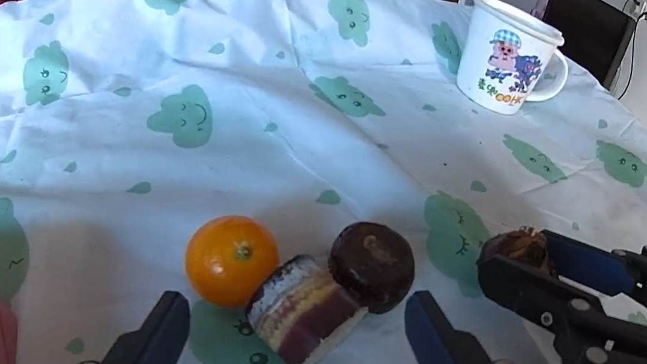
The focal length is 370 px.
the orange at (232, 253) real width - 3.0 cm
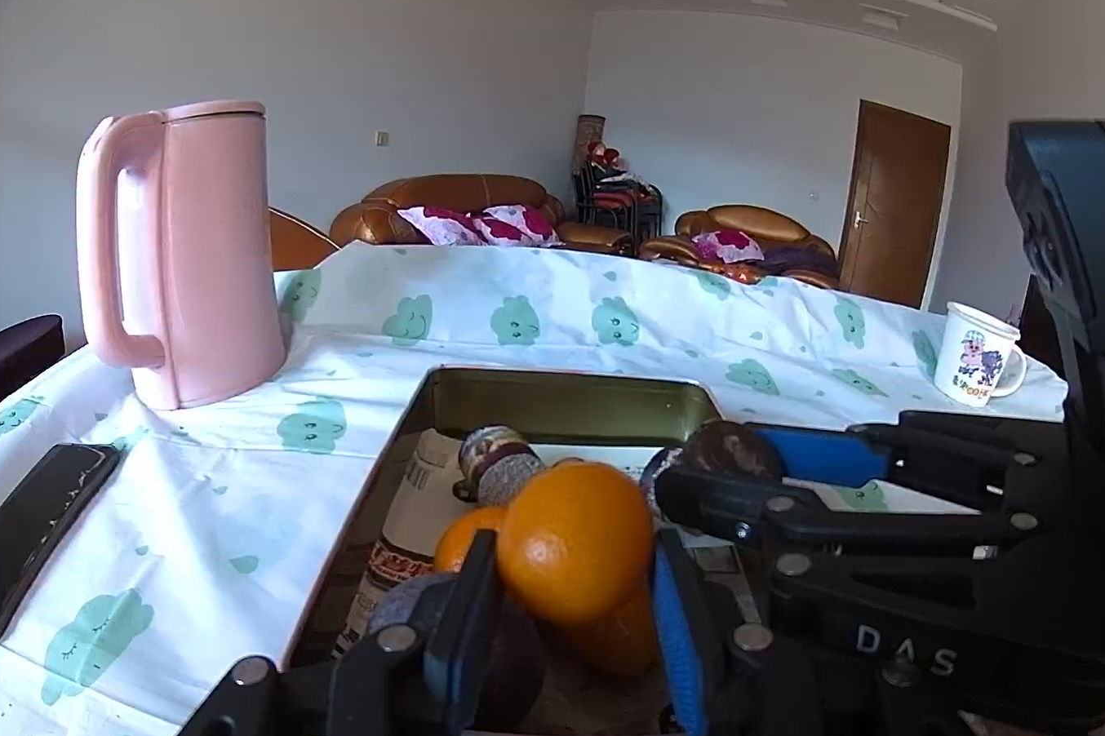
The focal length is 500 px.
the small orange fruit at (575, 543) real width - 3.5 cm
